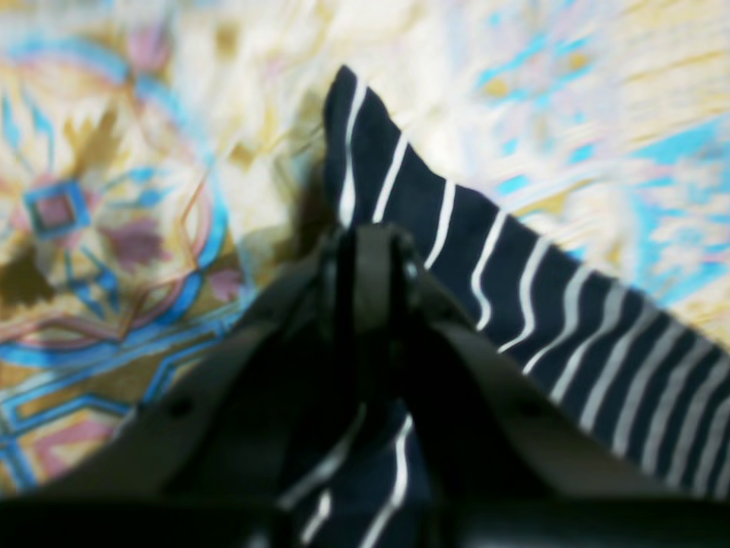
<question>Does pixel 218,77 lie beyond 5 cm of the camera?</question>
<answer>yes</answer>
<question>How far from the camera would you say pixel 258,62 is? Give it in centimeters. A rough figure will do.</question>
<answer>13</answer>
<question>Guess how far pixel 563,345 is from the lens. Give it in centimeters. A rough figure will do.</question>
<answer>19</answer>
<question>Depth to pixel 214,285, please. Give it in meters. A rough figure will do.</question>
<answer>0.13</answer>
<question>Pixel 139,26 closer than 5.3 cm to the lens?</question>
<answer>no</answer>
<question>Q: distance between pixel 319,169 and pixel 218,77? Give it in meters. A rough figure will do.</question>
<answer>0.04</answer>
